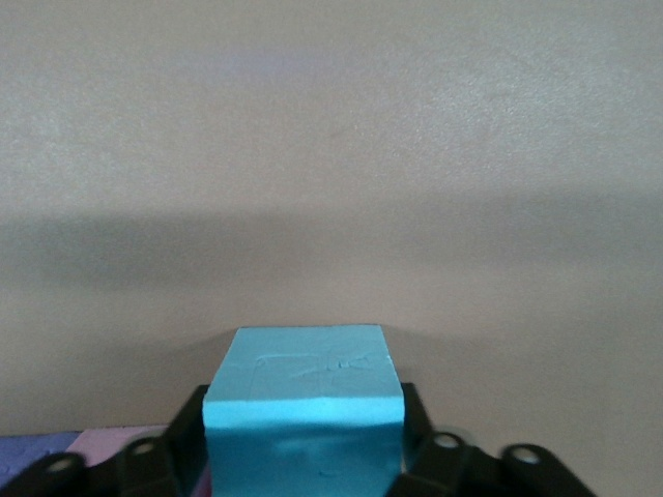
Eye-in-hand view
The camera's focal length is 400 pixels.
The camera is separated from the cyan cube seen at (x=301, y=413) by 11.9 cm.
